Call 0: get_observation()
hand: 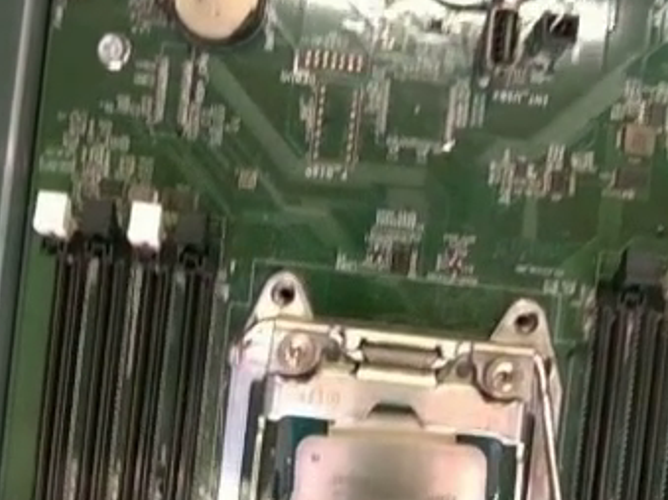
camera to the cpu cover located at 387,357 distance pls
6.9 inches.

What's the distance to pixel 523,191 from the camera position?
7.1 inches.

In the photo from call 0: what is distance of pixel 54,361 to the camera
7.1 inches.

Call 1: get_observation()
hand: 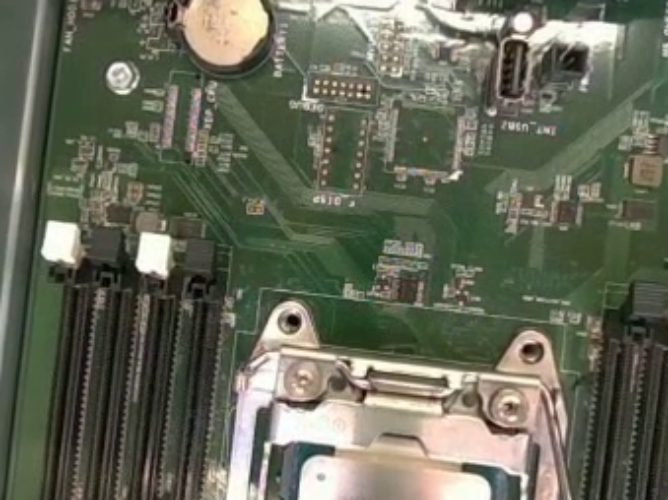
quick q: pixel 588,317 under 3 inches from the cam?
Nope.

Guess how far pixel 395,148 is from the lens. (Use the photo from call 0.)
7.1 inches.

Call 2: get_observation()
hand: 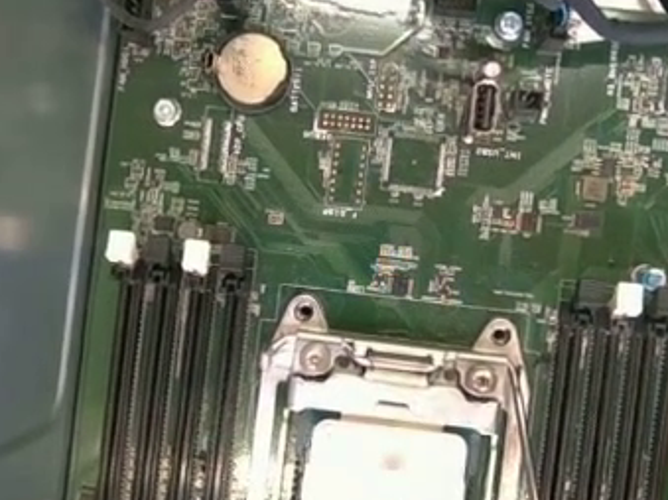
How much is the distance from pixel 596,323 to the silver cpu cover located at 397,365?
2.2 inches.

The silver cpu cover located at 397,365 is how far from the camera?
8.5 inches.

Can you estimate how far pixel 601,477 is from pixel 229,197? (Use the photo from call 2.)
5.1 inches.

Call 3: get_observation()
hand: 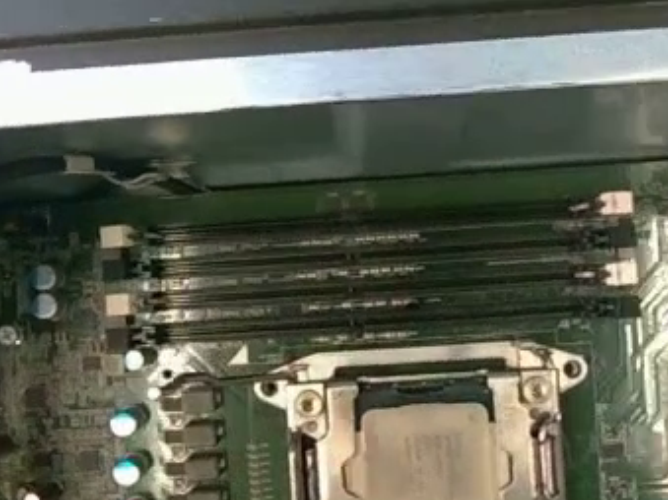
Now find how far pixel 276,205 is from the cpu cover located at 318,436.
2.9 inches.

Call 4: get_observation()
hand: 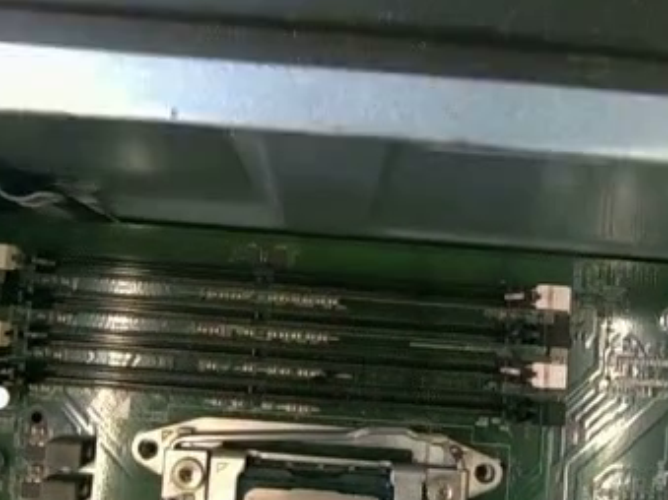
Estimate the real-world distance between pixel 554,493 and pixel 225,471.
3.6 inches.

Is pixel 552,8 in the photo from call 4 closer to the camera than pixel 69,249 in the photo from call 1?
Yep.

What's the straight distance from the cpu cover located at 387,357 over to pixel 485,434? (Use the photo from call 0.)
1.1 inches.

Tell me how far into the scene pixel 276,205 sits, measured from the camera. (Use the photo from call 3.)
9.7 inches.

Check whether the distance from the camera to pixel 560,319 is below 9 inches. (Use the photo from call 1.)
Yep.

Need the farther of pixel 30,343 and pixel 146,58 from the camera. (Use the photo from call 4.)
Pixel 30,343.

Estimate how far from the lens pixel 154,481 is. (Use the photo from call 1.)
7.1 inches.

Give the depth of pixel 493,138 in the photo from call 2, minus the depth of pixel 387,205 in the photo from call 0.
1.6 inches.

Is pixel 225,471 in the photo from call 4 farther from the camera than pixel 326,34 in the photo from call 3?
Yep.

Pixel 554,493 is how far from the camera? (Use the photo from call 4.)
8.6 inches.

